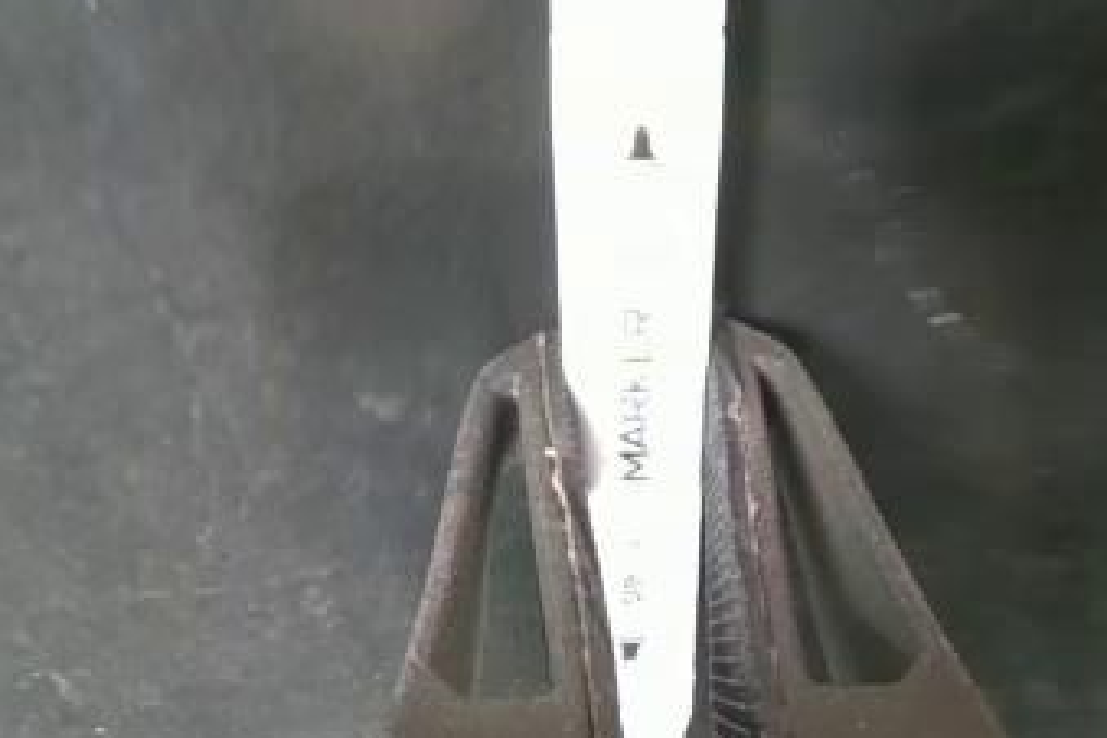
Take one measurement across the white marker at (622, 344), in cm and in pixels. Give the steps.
Real size ≈ 1.5 cm
Opposite edges: (563, 344), (706, 344)
Size in pixels = 706 − 563 = 143 px
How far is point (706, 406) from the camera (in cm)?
11.3
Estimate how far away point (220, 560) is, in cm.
14.0
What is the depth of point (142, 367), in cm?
12.6
